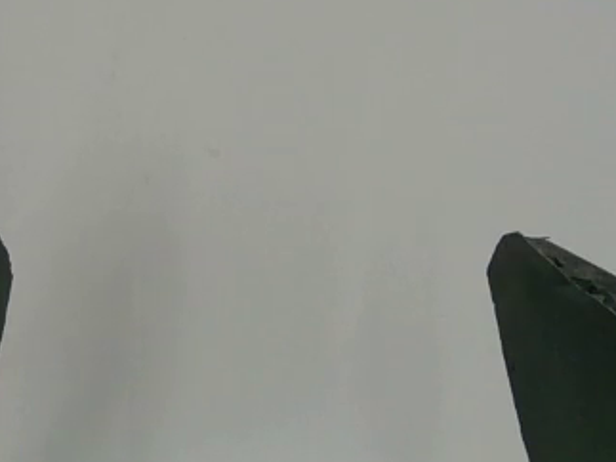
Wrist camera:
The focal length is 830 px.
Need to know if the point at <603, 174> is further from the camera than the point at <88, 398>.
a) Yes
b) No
a) Yes
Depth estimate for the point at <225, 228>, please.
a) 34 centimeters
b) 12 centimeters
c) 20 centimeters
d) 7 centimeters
a) 34 centimeters
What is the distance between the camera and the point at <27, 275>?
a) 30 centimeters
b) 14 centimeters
a) 30 centimeters
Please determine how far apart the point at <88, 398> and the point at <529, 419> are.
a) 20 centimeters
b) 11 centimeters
a) 20 centimeters
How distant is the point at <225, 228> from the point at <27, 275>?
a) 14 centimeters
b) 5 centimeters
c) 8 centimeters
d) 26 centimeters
c) 8 centimeters
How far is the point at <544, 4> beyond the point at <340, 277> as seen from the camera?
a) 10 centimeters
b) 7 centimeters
a) 10 centimeters
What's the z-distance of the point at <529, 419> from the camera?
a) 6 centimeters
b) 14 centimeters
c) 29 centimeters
b) 14 centimeters
